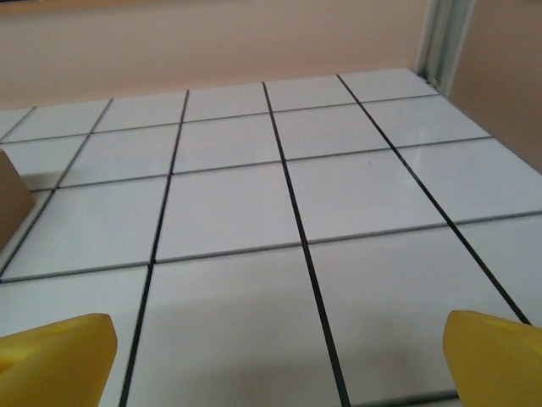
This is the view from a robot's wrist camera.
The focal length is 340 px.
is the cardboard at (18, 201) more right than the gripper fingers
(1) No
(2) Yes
1
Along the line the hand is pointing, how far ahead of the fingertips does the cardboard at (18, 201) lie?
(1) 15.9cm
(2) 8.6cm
1
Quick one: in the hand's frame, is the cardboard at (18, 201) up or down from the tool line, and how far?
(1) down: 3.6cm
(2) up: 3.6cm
1
